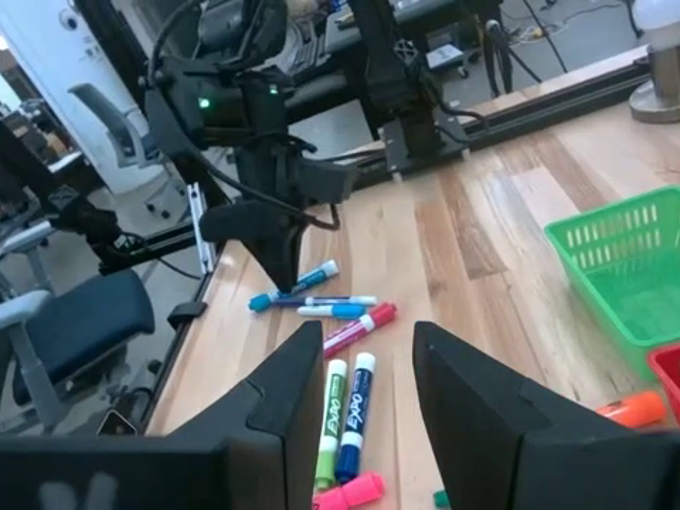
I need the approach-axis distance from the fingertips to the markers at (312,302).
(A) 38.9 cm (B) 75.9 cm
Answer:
(A)
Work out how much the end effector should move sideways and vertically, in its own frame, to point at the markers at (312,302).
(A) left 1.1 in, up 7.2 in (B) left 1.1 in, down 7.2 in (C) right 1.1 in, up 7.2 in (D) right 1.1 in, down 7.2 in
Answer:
(B)
